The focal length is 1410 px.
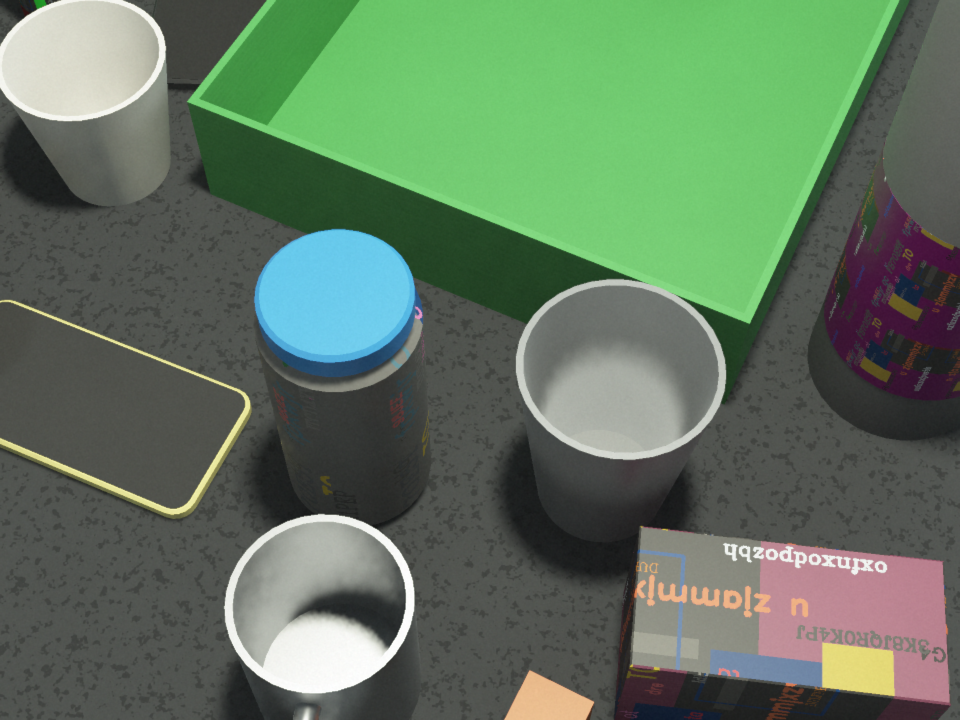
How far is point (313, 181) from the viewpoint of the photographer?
0.713m

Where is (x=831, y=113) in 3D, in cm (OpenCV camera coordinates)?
(20.0, -14.0, 79.9)

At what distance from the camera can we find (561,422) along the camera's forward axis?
674 mm

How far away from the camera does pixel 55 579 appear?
0.654 meters

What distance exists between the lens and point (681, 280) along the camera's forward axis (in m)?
0.739

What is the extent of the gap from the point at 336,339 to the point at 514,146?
0.910 feet

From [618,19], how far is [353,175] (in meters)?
0.233

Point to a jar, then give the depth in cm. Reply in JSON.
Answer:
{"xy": [346, 373], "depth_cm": 54.8}

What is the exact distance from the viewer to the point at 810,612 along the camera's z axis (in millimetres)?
568

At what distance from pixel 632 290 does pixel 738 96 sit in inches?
9.65

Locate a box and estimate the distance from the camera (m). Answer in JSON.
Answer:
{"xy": [779, 632], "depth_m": 0.563}

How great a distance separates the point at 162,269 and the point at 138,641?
206 millimetres

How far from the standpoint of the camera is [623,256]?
74.7cm

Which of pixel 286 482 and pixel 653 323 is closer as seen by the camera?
pixel 653 323

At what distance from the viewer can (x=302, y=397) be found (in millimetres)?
563

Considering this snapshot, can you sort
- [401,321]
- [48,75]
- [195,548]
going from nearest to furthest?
1. [401,321]
2. [195,548]
3. [48,75]

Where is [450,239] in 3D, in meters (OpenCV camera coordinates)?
(-0.015, -0.060, 0.697)

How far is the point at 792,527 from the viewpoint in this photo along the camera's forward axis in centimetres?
66.9

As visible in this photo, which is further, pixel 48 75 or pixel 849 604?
pixel 48 75
